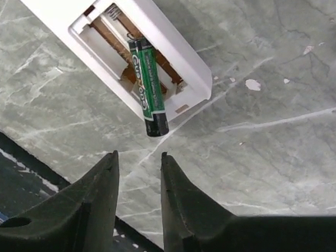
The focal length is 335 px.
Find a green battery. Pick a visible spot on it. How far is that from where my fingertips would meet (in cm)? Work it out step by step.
Where the fingertips would meet: pixel (138, 160), depth ~ 14.9 cm
Green battery: pixel (148, 85), depth ~ 13.8 cm
Ahead = object depth - fingertip depth = 13.8 - 14.9 = -1.1 cm
Right of the fingertips ~ 0.5 cm
Down from the fingertips ~ -3.2 cm
Total distance = sqrt(ahead**2 + right**2 + down**2) = sqrt((-1.1)**2 + 0.5**2 + (-3.2)**2) = 3.4 cm
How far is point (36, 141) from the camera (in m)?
0.204
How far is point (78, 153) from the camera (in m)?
0.207
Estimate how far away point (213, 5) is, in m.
0.142
